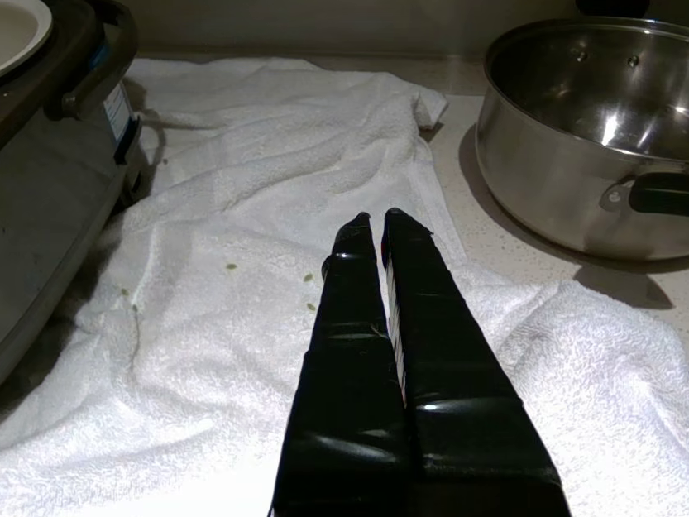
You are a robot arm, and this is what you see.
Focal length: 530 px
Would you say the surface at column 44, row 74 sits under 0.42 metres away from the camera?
yes
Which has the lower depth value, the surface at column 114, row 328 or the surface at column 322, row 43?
surface at column 114, row 328
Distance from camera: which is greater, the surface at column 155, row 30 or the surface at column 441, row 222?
surface at column 155, row 30
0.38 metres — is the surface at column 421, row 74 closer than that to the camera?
no
